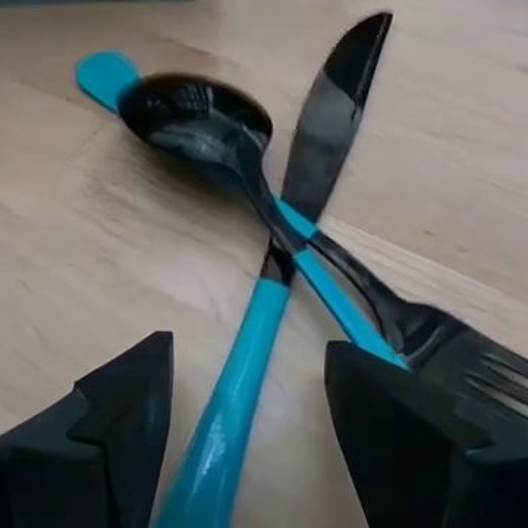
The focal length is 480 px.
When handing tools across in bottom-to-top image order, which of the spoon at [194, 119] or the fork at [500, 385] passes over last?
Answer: the spoon
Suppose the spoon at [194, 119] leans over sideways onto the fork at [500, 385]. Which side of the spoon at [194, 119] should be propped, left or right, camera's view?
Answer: right
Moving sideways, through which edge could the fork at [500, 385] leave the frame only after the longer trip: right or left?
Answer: left
